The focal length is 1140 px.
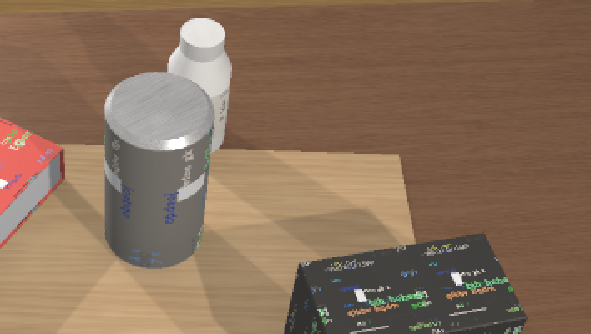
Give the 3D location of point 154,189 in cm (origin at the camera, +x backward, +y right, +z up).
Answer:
(-68.8, -8.5, -1.4)

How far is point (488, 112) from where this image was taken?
89.7 centimetres

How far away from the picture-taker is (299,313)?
26.94 inches

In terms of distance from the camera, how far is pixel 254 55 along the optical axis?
908 mm

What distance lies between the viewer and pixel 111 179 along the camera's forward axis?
702mm

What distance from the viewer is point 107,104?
26.77 inches

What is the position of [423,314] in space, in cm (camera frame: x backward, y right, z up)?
(-65.7, 7.4, -8.5)

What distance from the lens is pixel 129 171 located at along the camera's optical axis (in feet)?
2.235

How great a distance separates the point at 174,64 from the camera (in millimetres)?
778

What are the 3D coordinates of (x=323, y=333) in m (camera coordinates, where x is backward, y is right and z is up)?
(-0.644, 0.016, -0.094)

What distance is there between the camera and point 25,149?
2.510ft

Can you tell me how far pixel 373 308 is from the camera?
655 mm
